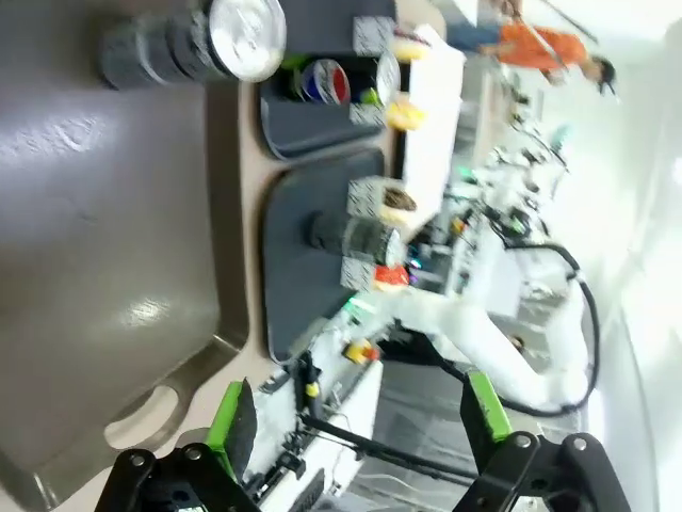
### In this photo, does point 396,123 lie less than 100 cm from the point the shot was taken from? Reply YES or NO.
YES

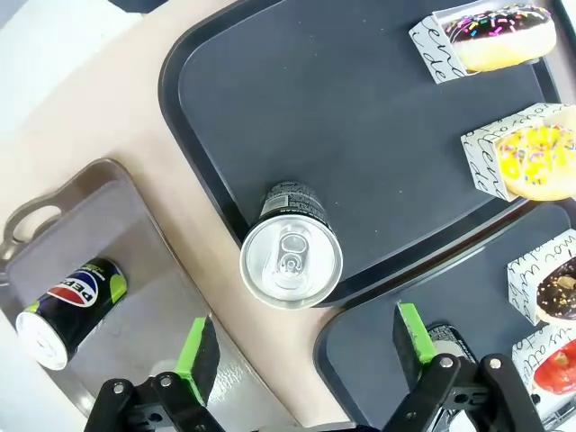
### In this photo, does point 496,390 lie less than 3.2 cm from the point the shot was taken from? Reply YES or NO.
NO

